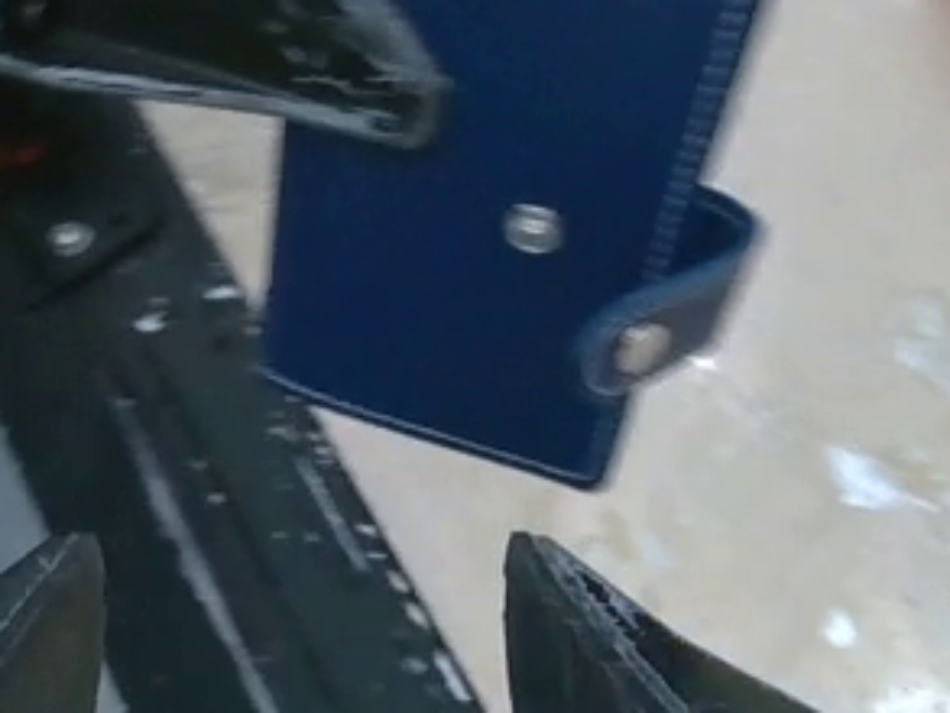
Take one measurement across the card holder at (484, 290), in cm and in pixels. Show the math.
Physical size ~ 8.4 cm
Edges: (287, 127), (755, 246)
Apparent size = sqrt((755 - 287)**2 + (246 - 127)**2) = 483 px
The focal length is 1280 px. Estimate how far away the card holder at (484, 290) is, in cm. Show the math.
Depth = focal length * physical size / apparent size = 1280 * 8.4 / 483 = 22.3 cm
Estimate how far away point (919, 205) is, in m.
0.412
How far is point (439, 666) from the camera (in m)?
0.424
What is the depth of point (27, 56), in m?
0.226
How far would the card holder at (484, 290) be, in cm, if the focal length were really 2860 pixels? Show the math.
Depth = focal length * physical size / apparent size = 2860 * 8.4 / 483 = 49.7 cm
